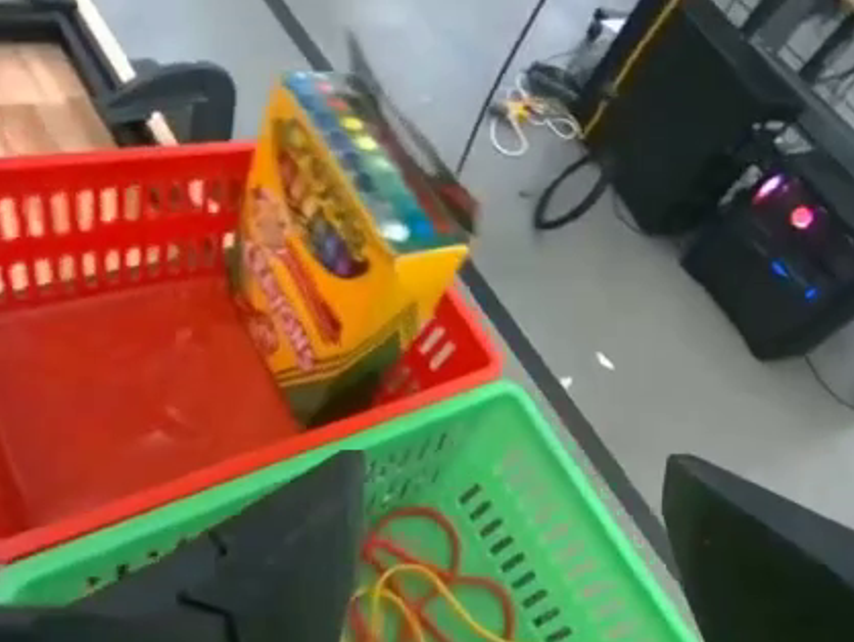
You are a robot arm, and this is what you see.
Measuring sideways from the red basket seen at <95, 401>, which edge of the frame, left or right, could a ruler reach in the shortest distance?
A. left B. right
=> A
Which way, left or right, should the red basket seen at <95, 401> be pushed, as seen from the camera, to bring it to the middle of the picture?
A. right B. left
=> A
